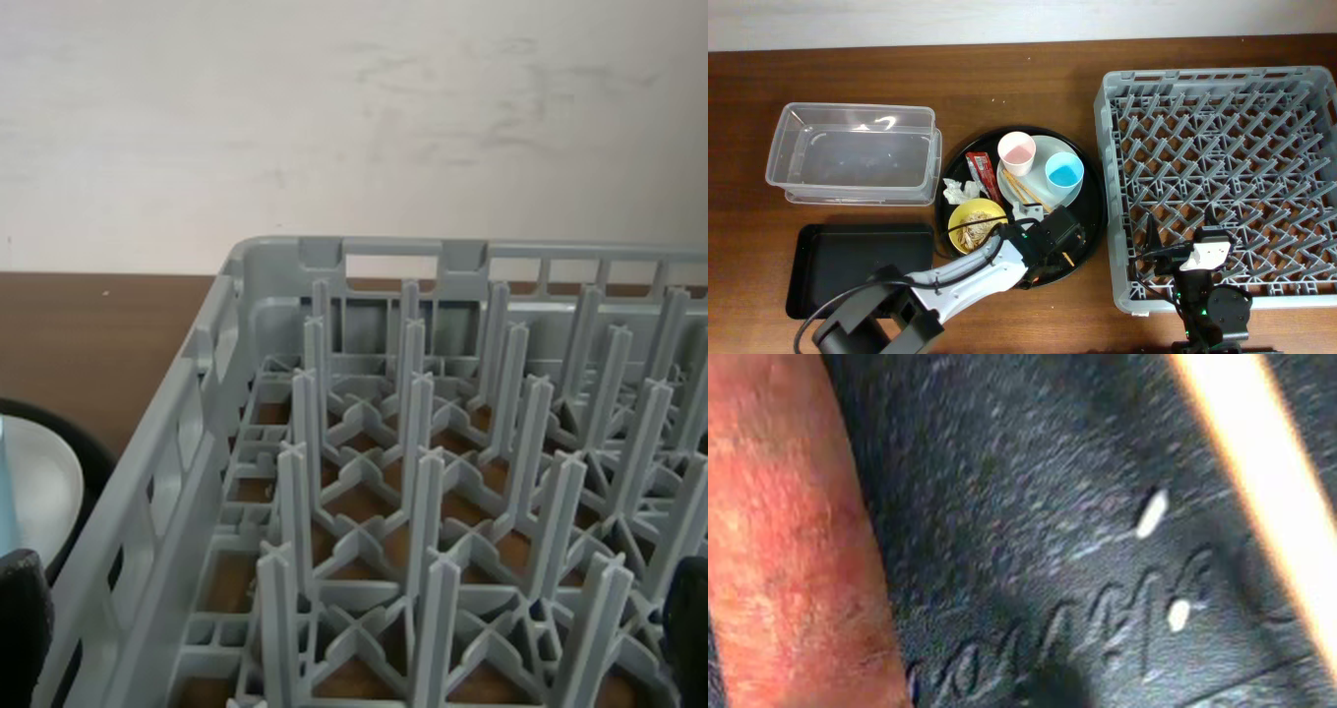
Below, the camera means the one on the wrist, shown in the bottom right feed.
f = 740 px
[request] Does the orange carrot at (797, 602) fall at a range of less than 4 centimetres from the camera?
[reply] no
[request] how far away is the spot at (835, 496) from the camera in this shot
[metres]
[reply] Around 0.085 metres.
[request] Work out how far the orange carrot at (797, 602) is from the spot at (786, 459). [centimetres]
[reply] Estimated: 1.6 centimetres.
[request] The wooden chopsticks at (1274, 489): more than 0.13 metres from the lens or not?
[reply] no
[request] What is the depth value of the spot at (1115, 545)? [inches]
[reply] It's about 4.1 inches away.
